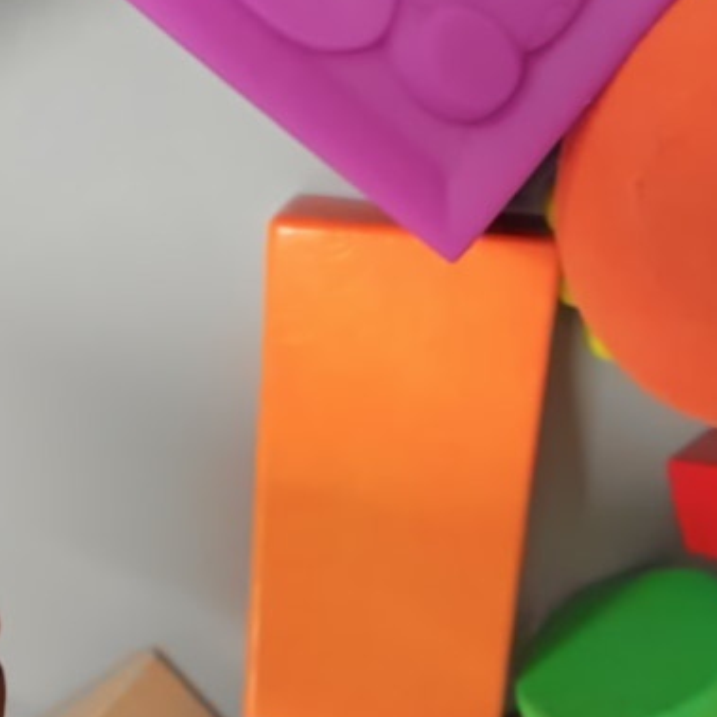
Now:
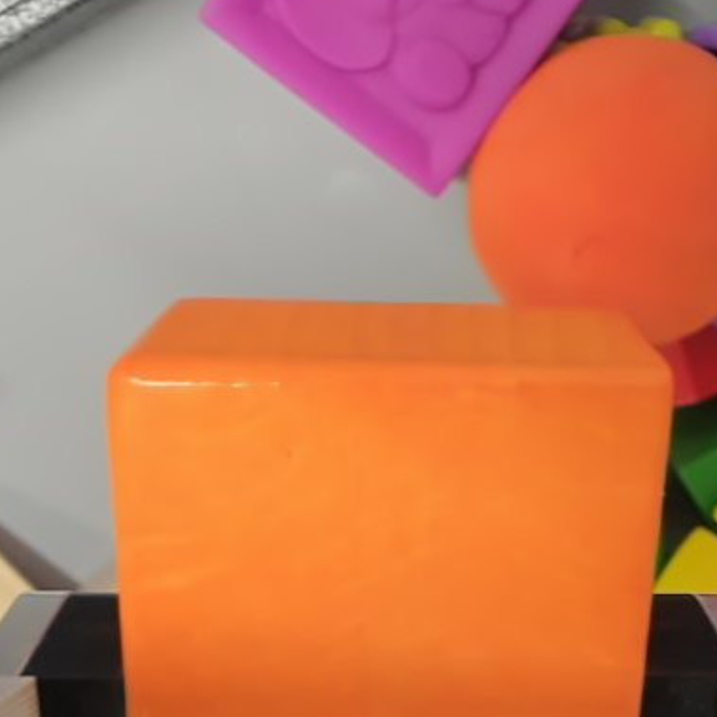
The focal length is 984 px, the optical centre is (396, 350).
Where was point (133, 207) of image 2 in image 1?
[28, 253]
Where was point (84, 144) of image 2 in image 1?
out of view
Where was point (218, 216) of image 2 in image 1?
[149, 269]
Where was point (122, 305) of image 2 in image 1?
[12, 390]
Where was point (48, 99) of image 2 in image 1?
out of view
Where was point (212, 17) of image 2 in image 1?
out of view
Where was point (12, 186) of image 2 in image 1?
out of view
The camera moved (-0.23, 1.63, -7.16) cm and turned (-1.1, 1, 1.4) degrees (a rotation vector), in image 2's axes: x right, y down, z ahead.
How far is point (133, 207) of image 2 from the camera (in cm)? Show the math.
Match in image 1: (28, 253)
Lens distortion: small
With the camera's turn undone = (28, 253) rotated by (1.1, -1, -1.4) degrees = (5, 242)
Disparity in x = 5 − 133 = -128 px
Pixels from centre = 5 − 396 = -391 px
Depth = (focal length × move right − pixels from centre × move ahead) ÷ disparity = (984 × (-0.23) − (-391) × (-7.16)) ÷ (-128) = (-226.32 − 2799.56) ÷ (-128) = -3025.88 ÷ (-128) = 23.6 cm
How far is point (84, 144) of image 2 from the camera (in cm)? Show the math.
Match in image 1: out of view, so can't triangulate
Estimated depth ≈ 23.3 cm
